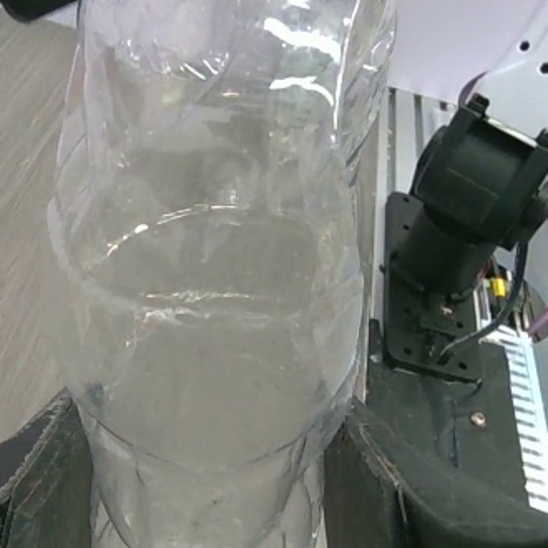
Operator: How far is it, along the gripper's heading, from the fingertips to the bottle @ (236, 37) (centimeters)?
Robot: 1.3 centimeters
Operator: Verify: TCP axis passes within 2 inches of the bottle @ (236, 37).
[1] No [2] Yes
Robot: 1
